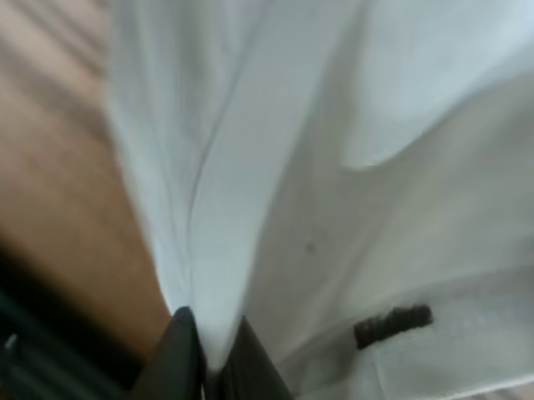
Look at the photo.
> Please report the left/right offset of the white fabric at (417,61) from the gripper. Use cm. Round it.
right: 6 cm
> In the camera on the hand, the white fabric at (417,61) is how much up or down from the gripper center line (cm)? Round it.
up: 3 cm
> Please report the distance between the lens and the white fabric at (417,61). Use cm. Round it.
15 cm
